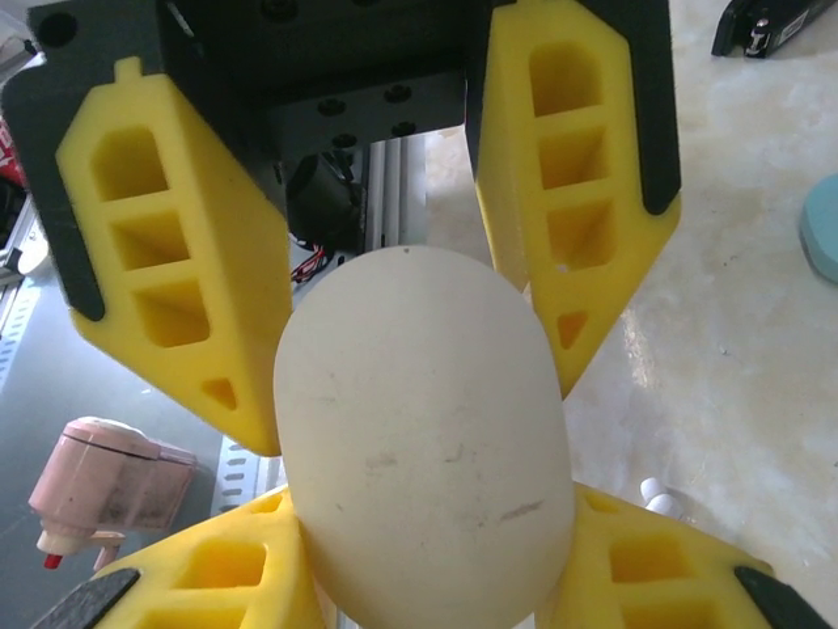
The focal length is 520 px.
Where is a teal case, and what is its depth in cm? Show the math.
Position in the image: (822, 229)
Opposite edges: (818, 184), (818, 274)
Apparent span = 274 − 184 = 90 px
True span ≈ 4.8 cm
Distance from the camera = focal length × true span / apparent span = 520 × 4.8 / 90 = 27.7 cm
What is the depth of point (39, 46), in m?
0.075
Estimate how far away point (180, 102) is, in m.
0.077
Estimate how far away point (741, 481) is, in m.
0.251
